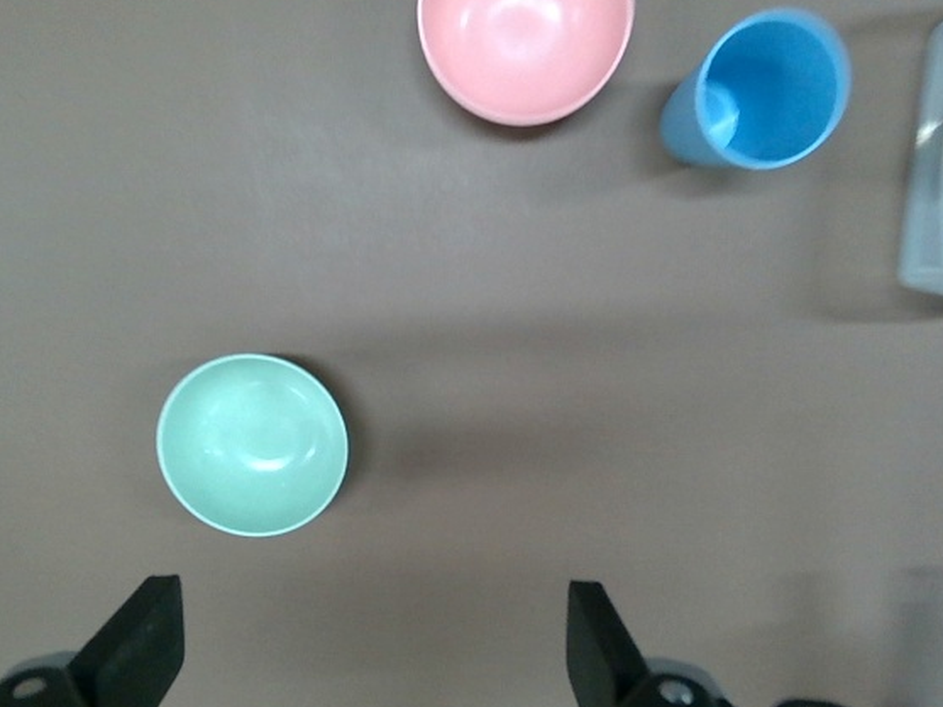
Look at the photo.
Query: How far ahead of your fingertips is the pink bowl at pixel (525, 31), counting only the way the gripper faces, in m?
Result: 0.323
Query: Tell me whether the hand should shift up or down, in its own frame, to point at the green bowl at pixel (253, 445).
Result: down
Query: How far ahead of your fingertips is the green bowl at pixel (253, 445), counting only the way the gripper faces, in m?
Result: 0.352
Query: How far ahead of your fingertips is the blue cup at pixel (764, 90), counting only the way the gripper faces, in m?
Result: 0.294
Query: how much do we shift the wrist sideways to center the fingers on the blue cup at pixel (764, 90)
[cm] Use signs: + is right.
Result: 24.1
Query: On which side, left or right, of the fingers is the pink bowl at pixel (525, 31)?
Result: right
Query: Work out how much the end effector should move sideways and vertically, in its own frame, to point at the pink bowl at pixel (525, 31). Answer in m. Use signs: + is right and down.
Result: [0.085, -0.252]
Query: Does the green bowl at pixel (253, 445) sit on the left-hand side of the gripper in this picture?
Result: Yes
